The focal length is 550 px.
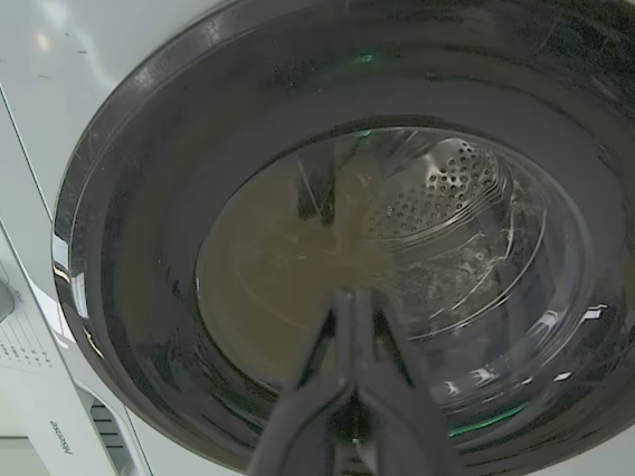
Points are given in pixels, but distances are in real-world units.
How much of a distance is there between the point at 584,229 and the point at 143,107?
0.298 meters

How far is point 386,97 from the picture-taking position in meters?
0.314

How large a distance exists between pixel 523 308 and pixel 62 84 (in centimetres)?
37.9

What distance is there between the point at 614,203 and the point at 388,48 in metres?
0.188

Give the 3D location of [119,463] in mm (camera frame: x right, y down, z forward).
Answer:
(-208, 236, 574)

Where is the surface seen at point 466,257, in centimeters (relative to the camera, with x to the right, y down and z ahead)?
(12.3, 1.5, 45.2)

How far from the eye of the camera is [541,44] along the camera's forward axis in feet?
0.919

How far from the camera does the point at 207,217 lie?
14.72 inches

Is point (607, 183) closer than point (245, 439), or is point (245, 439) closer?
point (607, 183)

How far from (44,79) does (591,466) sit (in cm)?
61.2

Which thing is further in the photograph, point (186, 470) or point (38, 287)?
point (186, 470)

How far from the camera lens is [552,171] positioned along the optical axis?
0.350 meters

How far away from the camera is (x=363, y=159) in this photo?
39.1 cm

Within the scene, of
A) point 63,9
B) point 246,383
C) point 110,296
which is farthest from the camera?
point 246,383

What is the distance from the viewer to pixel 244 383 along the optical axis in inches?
19.00

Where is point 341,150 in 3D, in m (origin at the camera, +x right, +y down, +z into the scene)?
(0.016, -0.059, 0.372)

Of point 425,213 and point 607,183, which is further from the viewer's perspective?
point 425,213

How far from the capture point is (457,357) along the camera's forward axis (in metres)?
0.499

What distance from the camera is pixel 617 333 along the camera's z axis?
0.417 metres

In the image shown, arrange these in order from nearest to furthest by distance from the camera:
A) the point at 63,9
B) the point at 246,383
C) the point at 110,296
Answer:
the point at 63,9 < the point at 110,296 < the point at 246,383

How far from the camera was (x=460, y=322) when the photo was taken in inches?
19.11

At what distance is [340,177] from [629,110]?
189 mm

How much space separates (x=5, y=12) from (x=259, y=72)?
155 millimetres
